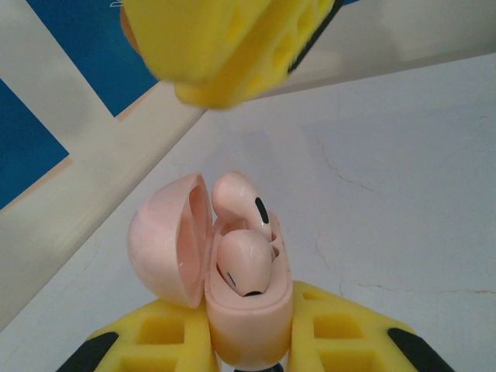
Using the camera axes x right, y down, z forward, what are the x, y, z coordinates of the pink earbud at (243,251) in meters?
(-0.001, 0.015, 0.069)
